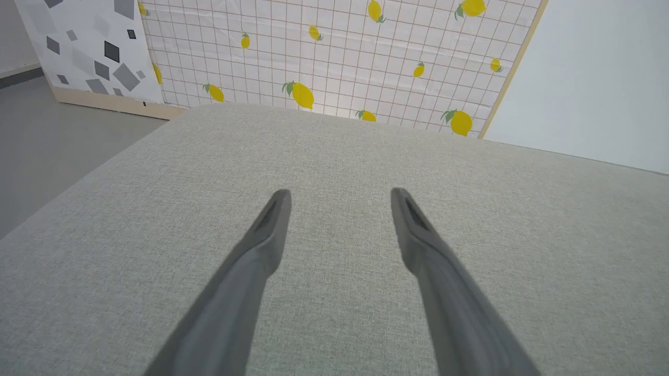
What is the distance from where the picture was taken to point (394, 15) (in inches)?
30.85

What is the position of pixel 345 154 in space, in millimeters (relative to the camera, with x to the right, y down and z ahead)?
(16, -32, 344)

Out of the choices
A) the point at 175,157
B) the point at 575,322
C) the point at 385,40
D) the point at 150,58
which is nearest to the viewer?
the point at 575,322

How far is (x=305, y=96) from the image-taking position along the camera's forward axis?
3.189 ft

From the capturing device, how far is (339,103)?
3.181 feet

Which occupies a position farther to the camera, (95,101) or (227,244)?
(95,101)

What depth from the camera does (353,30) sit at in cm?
82.1

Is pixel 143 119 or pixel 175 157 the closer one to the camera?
pixel 175 157

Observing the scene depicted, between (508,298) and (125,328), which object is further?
(508,298)

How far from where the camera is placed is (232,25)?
85.5cm

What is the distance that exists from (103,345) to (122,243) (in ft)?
0.267

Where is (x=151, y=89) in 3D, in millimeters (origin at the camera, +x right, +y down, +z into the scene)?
(-744, -368, 1028)

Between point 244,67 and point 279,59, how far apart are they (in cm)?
13.9

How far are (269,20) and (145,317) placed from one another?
0.910 m

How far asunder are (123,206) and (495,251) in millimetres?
350

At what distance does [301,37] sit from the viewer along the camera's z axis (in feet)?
2.797

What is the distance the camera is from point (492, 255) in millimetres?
230

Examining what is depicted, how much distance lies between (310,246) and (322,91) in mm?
826

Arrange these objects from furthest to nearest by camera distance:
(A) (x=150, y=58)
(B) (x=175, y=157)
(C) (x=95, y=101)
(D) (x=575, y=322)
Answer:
1. (C) (x=95, y=101)
2. (A) (x=150, y=58)
3. (B) (x=175, y=157)
4. (D) (x=575, y=322)

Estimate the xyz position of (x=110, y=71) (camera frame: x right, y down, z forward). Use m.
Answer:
(-0.905, -0.437, 1.002)

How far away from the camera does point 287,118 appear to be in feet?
1.401

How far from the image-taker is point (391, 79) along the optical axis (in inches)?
35.23

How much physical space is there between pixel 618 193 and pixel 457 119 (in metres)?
0.649
